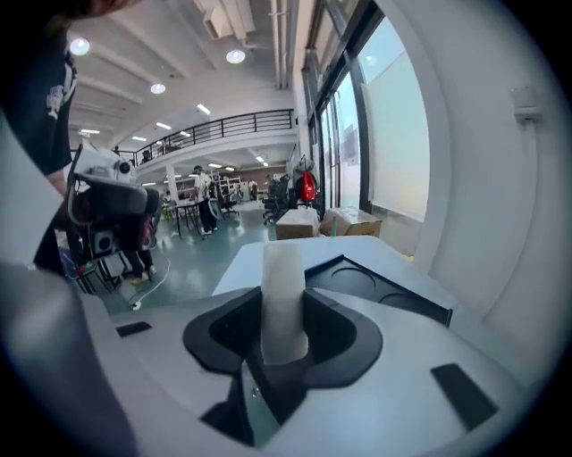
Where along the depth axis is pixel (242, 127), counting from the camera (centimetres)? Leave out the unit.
399.8

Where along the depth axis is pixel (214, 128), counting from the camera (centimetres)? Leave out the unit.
400.1

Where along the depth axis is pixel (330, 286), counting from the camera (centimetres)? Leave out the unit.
22.0

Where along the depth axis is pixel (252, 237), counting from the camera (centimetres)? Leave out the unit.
264.2

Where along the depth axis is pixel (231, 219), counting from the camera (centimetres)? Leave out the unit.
400.1

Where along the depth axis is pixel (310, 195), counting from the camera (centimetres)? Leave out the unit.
283.8

